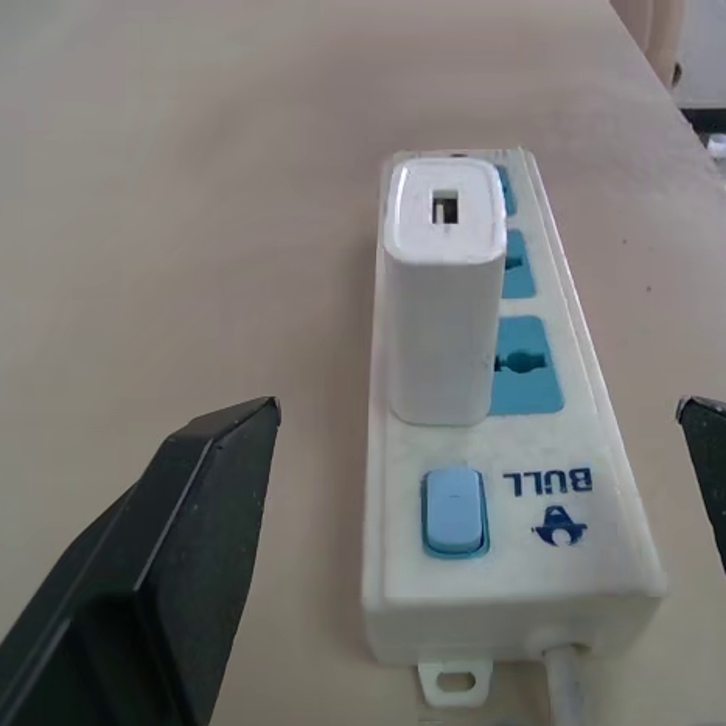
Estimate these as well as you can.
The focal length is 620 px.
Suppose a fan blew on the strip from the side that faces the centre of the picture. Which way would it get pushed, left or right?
Right.
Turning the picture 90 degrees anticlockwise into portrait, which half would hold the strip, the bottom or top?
Top.
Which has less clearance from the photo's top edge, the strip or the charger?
The charger.
